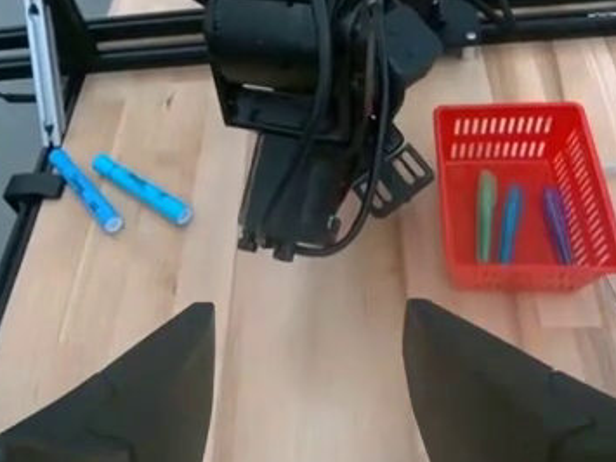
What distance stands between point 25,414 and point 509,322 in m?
0.369

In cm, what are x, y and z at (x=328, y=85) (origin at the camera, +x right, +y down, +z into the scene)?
(0.9, -6.9, 26.7)

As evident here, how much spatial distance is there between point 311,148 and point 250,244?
63 millimetres

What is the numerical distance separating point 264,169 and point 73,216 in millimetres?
281

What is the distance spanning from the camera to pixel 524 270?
0.392 meters

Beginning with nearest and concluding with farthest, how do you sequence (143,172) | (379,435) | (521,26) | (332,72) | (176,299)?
(332,72), (379,435), (176,299), (143,172), (521,26)

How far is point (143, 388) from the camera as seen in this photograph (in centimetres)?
6.8

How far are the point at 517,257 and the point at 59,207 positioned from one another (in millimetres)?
407

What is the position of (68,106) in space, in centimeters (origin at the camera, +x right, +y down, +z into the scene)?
(-26.2, -13.6, 59.2)

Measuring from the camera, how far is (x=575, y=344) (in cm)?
41.0

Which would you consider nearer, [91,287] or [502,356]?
[502,356]

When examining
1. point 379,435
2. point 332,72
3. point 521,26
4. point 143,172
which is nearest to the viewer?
point 332,72

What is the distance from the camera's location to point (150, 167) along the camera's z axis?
536 mm

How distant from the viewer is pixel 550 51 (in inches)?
22.54

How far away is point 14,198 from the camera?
1.728ft

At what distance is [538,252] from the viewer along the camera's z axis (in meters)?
0.448

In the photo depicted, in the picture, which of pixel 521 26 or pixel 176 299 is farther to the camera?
pixel 521 26

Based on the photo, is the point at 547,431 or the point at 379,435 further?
the point at 379,435

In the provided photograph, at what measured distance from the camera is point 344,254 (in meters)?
0.465

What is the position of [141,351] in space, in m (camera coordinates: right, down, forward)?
(-0.024, 0.017, 0.079)

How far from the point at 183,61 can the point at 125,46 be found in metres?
0.077

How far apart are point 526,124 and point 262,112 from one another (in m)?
0.265

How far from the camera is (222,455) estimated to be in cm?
38.4
